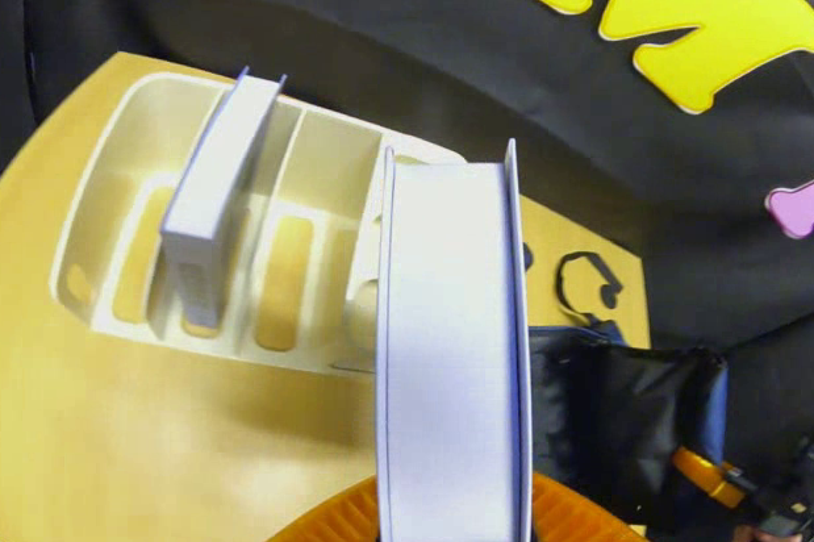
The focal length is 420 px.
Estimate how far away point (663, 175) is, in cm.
57.6
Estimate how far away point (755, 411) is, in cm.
80.0
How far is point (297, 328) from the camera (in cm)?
41.7
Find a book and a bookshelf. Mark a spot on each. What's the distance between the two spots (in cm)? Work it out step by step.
Book: at (451, 399), depth ≈ 10.2 cm
Bookshelf: at (136, 149), depth ≈ 29.4 cm
Difference across the image ≈ 37.7 cm
Depth difference = 29.4 − 10.2 = 19.2 cm
Straight-line distance = √(difference across the image² + depth difference²) = √(37.7² + 19.2²) = 42.3 cm
